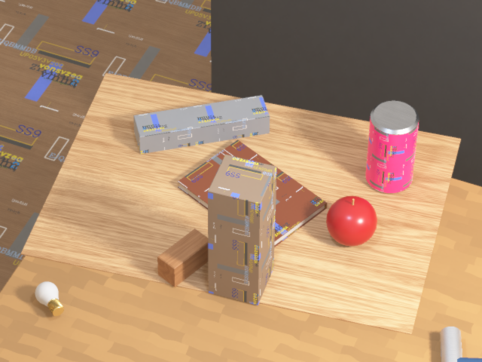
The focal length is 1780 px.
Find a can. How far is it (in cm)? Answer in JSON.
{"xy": [392, 146], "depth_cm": 240.4}
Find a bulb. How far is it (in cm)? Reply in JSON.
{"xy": [49, 297], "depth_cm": 230.7}
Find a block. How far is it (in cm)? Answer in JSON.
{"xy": [183, 258], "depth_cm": 233.5}
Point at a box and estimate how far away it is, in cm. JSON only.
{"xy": [241, 228], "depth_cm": 223.4}
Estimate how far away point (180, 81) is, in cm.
353.1
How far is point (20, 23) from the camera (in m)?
3.651
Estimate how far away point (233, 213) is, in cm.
221.8
